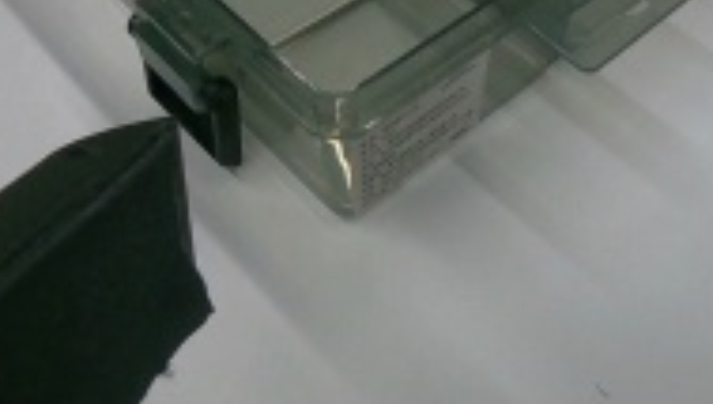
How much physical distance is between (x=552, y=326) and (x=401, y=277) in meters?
0.03

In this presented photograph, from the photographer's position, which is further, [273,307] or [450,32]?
[273,307]

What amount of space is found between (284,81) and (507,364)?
6.5cm

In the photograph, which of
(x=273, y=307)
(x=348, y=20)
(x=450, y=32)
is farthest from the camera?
(x=348, y=20)

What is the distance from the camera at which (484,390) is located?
150 millimetres

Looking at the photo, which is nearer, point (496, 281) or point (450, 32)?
point (450, 32)

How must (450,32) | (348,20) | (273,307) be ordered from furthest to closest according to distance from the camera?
(348,20), (273,307), (450,32)

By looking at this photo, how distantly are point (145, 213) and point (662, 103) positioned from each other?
0.14 meters

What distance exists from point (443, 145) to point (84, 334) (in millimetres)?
107

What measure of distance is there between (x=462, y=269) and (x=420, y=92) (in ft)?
0.12

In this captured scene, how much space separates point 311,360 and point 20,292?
9.3cm

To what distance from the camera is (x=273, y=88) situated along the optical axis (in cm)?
14.5

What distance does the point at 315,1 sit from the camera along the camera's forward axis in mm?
192

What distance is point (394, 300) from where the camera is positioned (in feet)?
0.53

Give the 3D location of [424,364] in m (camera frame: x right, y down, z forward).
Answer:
(0.013, 0.029, 0.154)

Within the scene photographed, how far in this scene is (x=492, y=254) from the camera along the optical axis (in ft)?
0.54

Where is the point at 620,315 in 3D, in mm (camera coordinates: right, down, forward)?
(51, 22, 156)

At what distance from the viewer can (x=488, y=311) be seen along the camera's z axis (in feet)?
0.52

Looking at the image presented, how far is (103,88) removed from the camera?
0.19 m

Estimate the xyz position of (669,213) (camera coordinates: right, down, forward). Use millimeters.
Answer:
(66, 3, 167)

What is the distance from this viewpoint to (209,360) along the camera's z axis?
15.7 centimetres

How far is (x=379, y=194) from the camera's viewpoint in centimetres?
16.7

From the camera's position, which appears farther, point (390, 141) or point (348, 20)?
point (348, 20)
